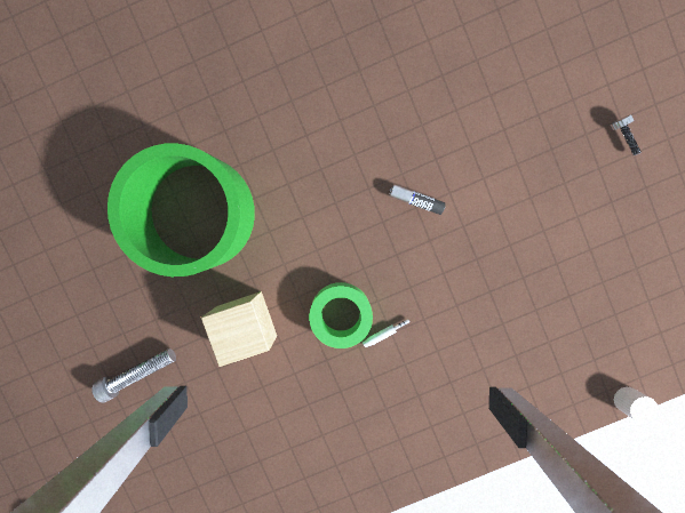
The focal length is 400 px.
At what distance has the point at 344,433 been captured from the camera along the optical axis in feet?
1.113

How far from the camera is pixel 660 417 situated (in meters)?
1.298

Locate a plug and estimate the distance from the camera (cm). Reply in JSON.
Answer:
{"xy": [383, 334], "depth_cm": 32.5}

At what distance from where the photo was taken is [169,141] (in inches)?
12.43

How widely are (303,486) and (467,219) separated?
0.266 meters

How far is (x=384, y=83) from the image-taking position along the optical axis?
0.314 meters

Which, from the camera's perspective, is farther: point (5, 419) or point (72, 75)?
point (5, 419)

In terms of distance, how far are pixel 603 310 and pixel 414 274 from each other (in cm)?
15.9

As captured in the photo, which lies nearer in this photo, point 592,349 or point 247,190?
point 247,190

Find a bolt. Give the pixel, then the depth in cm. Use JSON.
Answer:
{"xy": [130, 376], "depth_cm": 31.7}

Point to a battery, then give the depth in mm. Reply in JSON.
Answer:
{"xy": [417, 199], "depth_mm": 312}

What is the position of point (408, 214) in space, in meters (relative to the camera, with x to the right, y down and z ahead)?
(0.054, -0.035, 0.323)

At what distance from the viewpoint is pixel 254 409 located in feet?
1.104

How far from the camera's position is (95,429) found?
0.336 meters

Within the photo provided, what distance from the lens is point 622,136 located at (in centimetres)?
32.0

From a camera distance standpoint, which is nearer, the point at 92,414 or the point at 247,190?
the point at 247,190

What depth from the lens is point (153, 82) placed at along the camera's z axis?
1.023ft

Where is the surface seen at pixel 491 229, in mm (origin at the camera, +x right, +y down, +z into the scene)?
(121, -23, 325)

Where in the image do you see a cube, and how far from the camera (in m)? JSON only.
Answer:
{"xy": [239, 329], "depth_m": 0.290}

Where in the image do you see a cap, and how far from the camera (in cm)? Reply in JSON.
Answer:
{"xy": [636, 405], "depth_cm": 31.9}

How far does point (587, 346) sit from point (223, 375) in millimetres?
306

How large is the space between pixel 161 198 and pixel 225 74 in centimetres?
11.2
